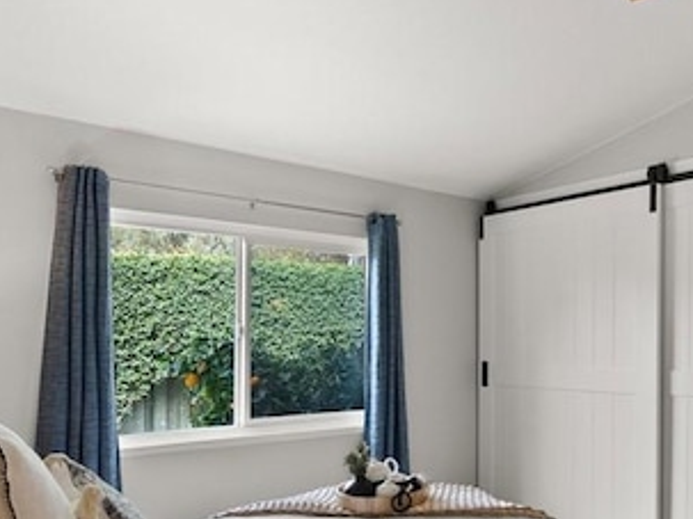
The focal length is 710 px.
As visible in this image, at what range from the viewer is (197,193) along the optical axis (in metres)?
3.86

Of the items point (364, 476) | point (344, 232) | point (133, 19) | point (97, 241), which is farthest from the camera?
point (344, 232)

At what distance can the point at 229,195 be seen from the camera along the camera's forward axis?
395 centimetres

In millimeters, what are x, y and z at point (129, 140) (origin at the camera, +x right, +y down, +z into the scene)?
(-1004, -549, 3690)

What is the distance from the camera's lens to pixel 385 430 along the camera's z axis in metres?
4.11

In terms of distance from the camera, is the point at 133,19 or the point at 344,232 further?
the point at 344,232

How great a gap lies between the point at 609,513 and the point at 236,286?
2476mm

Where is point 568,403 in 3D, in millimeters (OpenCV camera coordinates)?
(1361, 884, 4115)

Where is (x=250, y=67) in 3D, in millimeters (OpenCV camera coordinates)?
(-381, -803, 3220)

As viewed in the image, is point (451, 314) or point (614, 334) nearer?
point (614, 334)

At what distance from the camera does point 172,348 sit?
12.6 ft

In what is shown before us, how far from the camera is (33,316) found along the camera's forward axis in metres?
3.38

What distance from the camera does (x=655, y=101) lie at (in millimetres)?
3674

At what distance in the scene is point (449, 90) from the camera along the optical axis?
138 inches

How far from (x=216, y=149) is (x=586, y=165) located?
213 centimetres

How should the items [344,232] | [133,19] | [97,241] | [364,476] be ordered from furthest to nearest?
1. [344,232]
2. [97,241]
3. [133,19]
4. [364,476]

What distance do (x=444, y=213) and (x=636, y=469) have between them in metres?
2.05

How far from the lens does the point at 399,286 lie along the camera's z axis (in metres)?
4.30

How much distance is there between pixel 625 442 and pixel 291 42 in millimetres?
2685

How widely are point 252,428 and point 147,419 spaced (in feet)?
1.83

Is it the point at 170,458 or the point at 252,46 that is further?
the point at 170,458

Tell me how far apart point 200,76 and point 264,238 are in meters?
1.11

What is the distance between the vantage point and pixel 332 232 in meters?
4.26
